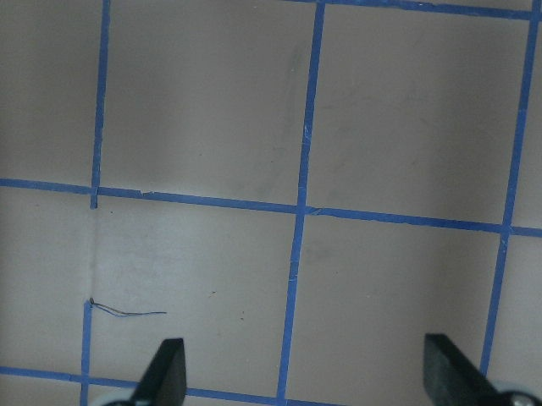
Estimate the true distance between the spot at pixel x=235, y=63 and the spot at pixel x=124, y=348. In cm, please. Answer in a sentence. The spot at pixel x=124, y=348 lies at a distance from the spot at pixel x=235, y=63 of about 36.9 cm.
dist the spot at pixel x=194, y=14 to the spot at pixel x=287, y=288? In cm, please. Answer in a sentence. A string stretched from the spot at pixel x=194, y=14 to the spot at pixel x=287, y=288 would measure 33.6 cm.
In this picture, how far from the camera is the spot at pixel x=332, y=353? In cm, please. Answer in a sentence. In this image, the depth of the spot at pixel x=332, y=353 is roughly 47.7 cm.
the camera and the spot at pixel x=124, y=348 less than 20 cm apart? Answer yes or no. No.
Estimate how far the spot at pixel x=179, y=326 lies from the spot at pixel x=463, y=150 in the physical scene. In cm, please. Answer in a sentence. Going straight from the spot at pixel x=463, y=150 to the spot at pixel x=179, y=326 covers 39.5 cm.
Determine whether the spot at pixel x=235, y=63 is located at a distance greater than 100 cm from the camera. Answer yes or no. No.
